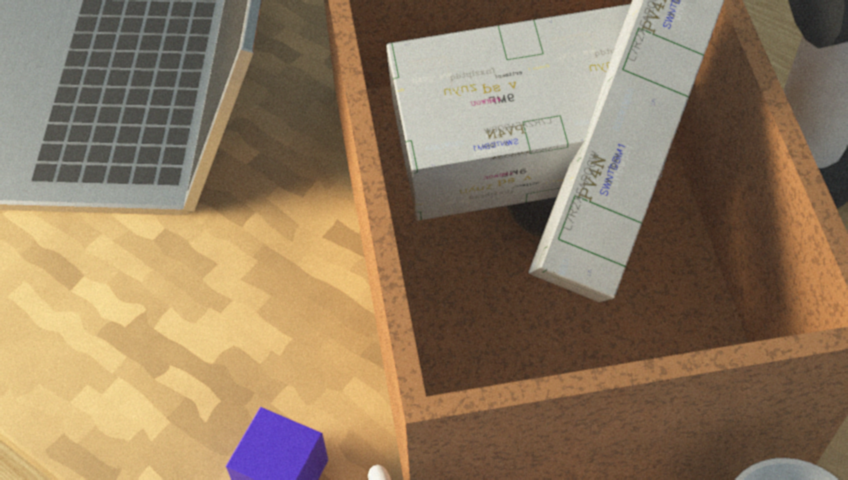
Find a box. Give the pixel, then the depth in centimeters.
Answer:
(499,108), 71.3 centimeters

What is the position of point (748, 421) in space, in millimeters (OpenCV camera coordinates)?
(185, 104, 679)

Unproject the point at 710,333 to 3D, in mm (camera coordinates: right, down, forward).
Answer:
(196, 64, 816)

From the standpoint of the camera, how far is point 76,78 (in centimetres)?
94.2

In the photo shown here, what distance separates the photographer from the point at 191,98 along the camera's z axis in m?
0.928

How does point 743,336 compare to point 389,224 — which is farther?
point 743,336

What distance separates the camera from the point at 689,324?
82.0cm

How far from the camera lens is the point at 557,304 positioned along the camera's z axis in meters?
0.831

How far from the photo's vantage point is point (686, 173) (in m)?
0.889

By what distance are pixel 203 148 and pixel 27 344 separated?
183mm

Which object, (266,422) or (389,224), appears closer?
(389,224)

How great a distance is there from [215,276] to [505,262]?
0.682 feet

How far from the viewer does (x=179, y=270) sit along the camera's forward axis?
85.6 centimetres

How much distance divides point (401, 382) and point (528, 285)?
24.5 cm

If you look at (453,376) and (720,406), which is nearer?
(720,406)

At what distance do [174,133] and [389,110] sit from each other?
16.6 centimetres

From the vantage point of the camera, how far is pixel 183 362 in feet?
2.673

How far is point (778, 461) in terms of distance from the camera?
659 mm
